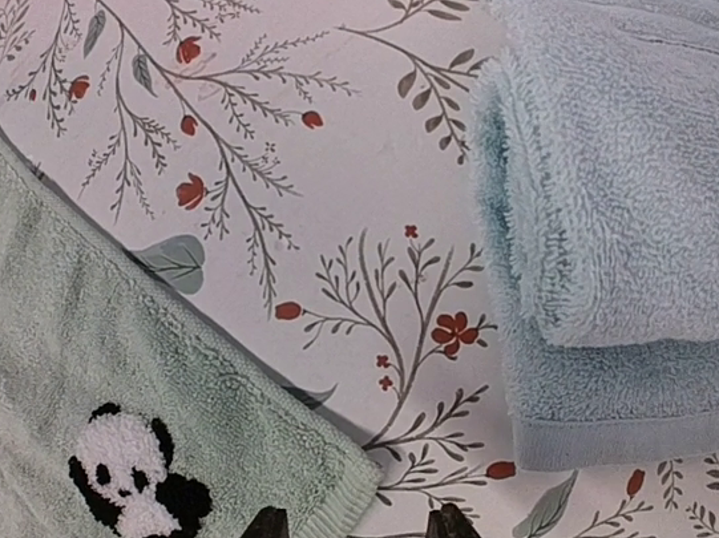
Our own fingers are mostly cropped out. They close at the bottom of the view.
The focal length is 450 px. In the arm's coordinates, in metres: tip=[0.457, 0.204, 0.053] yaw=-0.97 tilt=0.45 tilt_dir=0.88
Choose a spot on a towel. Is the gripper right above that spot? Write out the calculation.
Towel: at (108, 445)
Spot straight below the gripper: (373, 462)
Error right in the picture ≈ -0.103 m
Error up in the picture ≈ -0.005 m (measured in the arm's xy plane; from this camera angle, the point appears above the landing spot)
Picture right, in the arm's axes = (cos(yaw), sin(yaw)) = (cos(-0.97), sin(-0.97)) = (0.565, -0.825)
Picture up, in the arm's axes = (-sin(yaw), cos(yaw)) = (0.825, 0.565)
Move = error right · picture right + error up · picture up = -0.103 · (0.565, -0.825) + (-0.005) · (0.825, 0.565) = (-0.062, 0.082) m
Target = tip + move = (0.457, 0.204) + (-0.062, 0.082) = (0.395, 0.286) m
Length of the move = √((-0.062)² + 0.082²) = 0.103 m
Lined up (within 0.02 m)? 0.103 ≥ 0.02, so no
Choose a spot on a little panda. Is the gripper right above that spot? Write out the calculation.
Little panda: at (150, 505)
Spot straight below the gripper: (373, 462)
Error right in the picture ≈ -0.086 m
Error up in the picture ≈ -0.028 m
Picture right, in the arm's axes = (cos(yaw), sin(yaw)) = (cos(-0.97), sin(-0.97)) = (0.565, -0.825)
Picture up, in the arm's axes = (-sin(yaw), cos(yaw)) = (0.825, 0.565)
Move = error right · picture right + error up · picture up = -0.086 · (0.565, -0.825) + (-0.028) · (0.825, 0.565) = (-0.072, 0.055) m
Target = tip + move = (0.457, 0.204) + (-0.072, 0.055) = (0.385, 0.259) m
Length of the move = √((-0.072)² + 0.055²) = 0.091 m
Lined up (within 0.02 m)? 0.091 ≥ 0.02, so no
